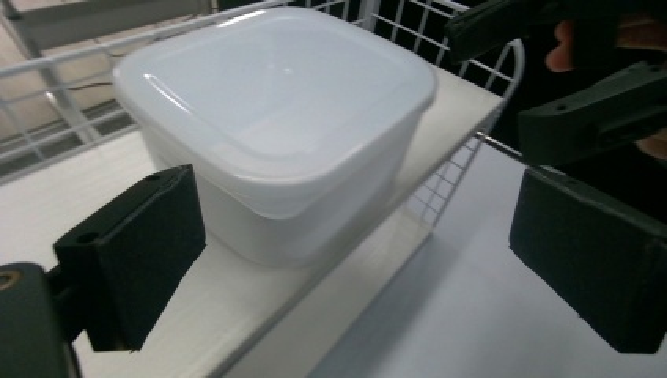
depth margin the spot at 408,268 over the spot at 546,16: 22.9 cm
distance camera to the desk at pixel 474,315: 36.7 cm
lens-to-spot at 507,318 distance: 36.9 cm
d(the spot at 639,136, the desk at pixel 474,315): 30.5 cm
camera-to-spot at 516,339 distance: 35.4 cm
